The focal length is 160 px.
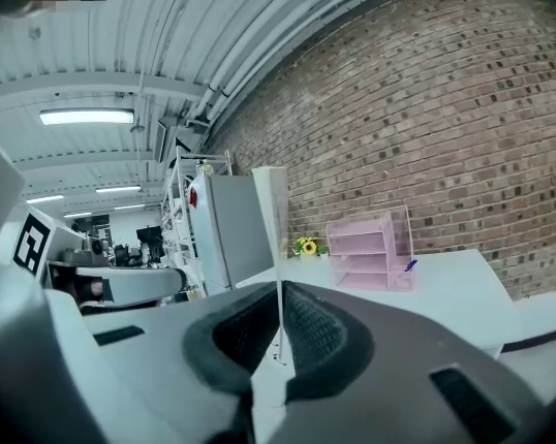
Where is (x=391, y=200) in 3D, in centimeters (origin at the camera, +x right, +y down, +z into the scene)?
(61.7, -10.6, 73.2)

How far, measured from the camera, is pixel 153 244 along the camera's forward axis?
197.12 inches

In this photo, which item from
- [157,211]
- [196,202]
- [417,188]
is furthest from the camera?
[157,211]

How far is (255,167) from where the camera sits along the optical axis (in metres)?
1.492

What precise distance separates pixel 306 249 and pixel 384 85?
3.720ft

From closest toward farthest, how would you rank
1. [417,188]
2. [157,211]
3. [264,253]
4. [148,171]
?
[417,188] → [264,253] → [148,171] → [157,211]

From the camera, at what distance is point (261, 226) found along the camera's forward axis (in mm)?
1306

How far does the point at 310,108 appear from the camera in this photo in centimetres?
95.1

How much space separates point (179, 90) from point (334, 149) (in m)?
1.813

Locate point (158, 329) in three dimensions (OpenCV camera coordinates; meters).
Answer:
(-0.041, 0.038, 0.042)

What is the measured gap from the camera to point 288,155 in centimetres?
117.7

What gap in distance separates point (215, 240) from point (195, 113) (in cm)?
160.9

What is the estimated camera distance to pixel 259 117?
133.0 cm

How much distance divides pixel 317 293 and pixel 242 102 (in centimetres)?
204.5

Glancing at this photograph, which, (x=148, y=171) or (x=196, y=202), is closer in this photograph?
(x=196, y=202)

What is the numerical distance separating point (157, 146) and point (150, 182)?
93.06 inches

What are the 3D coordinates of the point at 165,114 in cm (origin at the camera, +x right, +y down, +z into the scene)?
(-165.7, -153.0, 168.7)

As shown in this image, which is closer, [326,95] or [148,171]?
[326,95]

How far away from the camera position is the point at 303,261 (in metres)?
1.091

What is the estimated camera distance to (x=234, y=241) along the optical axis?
1117 mm

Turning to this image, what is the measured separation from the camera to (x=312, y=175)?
1060 mm

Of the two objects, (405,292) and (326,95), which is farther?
(326,95)

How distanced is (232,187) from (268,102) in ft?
2.919
